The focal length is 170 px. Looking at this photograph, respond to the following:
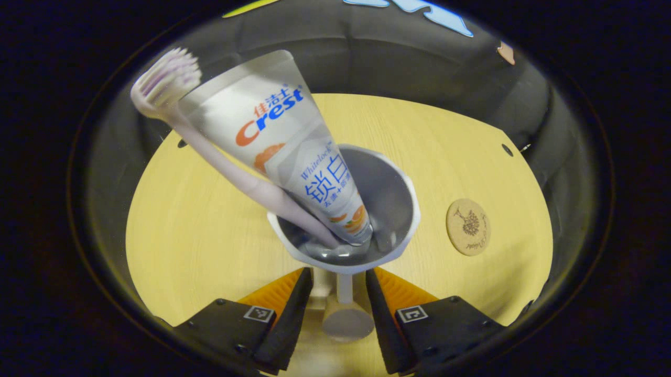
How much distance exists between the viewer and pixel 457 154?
0.875ft

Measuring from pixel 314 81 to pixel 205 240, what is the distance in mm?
500

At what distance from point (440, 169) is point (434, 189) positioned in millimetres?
52

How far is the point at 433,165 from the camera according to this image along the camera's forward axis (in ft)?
0.799

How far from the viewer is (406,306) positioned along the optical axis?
6.9 centimetres

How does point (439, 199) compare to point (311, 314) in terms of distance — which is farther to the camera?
point (439, 199)

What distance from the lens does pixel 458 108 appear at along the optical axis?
41.6 centimetres

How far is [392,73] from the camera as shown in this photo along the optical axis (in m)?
0.352

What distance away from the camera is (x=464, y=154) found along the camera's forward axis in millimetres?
270

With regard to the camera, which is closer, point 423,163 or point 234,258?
point 234,258

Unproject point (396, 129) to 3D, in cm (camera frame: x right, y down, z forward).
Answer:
(11.4, -13.5, 28.9)

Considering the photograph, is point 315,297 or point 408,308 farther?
point 315,297

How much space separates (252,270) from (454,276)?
0.781ft

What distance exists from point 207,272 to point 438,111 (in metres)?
0.626

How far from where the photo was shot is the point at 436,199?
20.7 cm

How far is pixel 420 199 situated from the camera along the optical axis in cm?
20.7

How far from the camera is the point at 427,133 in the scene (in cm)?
29.3

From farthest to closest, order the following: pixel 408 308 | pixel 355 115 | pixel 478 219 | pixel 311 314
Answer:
pixel 355 115
pixel 478 219
pixel 311 314
pixel 408 308

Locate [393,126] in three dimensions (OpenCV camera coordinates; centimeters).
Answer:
(11.0, -14.3, 29.4)

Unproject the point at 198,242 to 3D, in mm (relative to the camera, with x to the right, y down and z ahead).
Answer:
(-183, 77, 154)

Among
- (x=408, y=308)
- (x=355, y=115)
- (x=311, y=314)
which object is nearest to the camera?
(x=408, y=308)

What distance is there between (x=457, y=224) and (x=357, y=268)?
0.190 m

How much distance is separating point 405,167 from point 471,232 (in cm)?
15.0
